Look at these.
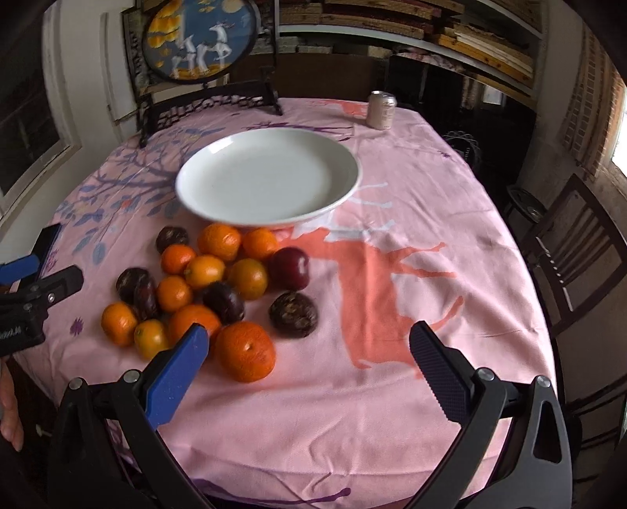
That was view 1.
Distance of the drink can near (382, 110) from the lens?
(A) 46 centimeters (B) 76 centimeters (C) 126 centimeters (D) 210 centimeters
A
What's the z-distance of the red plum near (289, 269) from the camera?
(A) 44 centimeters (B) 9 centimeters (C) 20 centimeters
C
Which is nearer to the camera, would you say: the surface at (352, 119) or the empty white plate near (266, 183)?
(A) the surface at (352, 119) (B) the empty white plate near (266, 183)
B
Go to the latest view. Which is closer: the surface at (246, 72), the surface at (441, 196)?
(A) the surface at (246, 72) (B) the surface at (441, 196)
B
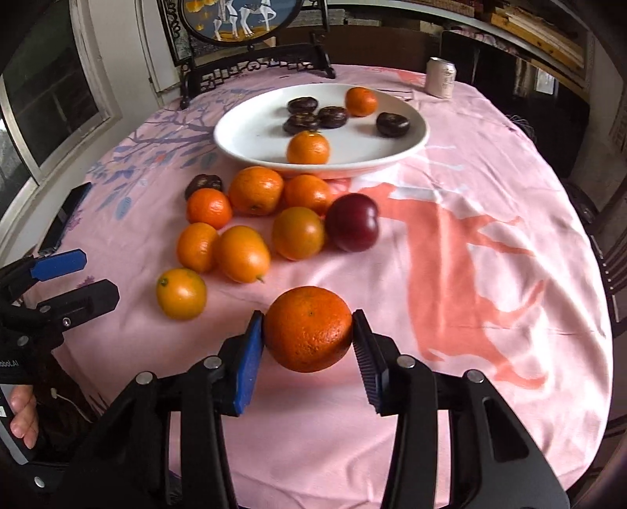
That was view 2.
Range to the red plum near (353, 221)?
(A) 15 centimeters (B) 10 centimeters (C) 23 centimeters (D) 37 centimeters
A
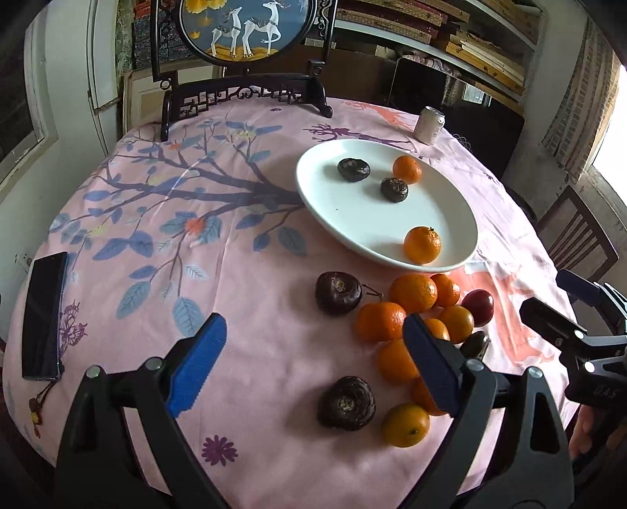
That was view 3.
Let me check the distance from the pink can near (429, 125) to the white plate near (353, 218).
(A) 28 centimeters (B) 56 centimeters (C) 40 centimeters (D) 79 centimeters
C
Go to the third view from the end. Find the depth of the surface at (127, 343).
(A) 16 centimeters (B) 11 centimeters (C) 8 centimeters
A
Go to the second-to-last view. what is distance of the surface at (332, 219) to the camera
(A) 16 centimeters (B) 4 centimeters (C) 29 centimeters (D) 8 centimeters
A
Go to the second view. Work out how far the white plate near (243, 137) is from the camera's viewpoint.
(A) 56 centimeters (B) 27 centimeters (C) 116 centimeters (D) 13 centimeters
B
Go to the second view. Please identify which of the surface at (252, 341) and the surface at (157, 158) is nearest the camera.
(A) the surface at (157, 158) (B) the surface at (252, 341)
B
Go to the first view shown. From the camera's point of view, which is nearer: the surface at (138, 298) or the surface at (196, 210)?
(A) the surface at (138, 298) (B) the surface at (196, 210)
A
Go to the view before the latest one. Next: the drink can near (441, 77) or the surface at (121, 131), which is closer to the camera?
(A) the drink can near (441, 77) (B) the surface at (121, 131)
A
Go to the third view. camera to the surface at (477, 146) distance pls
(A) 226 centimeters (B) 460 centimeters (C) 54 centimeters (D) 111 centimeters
D
